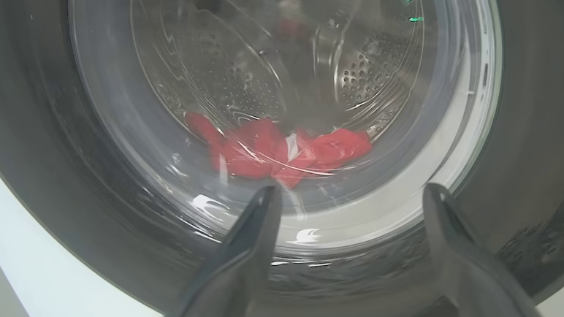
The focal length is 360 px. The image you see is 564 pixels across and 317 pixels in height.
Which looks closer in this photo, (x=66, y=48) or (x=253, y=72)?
(x=66, y=48)

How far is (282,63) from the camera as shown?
0.37 metres

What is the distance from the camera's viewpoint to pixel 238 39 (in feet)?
1.19

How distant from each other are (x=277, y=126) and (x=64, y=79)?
191 mm

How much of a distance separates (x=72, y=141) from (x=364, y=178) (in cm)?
26.4

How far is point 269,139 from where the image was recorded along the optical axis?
40.9 centimetres

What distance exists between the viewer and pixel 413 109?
1.118ft

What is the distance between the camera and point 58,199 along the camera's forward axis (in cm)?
33.5

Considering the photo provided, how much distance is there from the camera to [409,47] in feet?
1.05

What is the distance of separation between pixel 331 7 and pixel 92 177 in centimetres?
26.0

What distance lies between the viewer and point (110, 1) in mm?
315

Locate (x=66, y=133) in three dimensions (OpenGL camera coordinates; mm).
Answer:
(-174, 20, -326)

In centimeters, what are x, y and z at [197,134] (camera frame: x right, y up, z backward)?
(-8.8, 2.5, -40.2)

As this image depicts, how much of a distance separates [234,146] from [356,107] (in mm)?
141

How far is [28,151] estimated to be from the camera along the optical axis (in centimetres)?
31.7

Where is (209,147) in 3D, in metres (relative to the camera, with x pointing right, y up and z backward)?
(-0.077, 0.011, -0.407)

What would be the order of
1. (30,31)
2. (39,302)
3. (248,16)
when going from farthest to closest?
1. (39,302)
2. (248,16)
3. (30,31)

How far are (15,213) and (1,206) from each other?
1.3 cm

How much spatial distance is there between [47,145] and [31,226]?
0.12 meters

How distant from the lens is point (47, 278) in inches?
17.10

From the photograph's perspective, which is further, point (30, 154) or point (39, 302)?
point (39, 302)

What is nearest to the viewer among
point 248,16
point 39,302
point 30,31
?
point 30,31

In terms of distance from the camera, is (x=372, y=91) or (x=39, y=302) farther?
(x=39, y=302)
